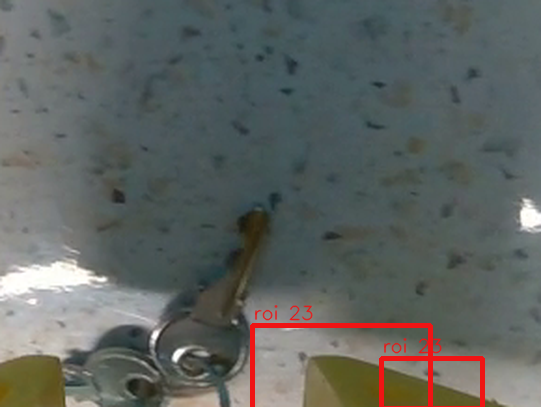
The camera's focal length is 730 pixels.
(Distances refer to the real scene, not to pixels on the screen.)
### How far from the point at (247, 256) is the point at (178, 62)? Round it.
About 0.03 m.

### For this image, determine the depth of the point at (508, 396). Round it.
About 0.11 m.

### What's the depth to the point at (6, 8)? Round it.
About 0.09 m.

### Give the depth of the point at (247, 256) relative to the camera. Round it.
About 0.10 m.

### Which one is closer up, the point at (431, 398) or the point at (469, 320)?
The point at (431, 398).

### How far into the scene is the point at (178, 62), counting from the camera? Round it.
About 0.09 m.

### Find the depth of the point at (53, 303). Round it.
About 0.11 m.

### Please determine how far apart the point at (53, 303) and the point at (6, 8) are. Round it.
About 0.05 m.

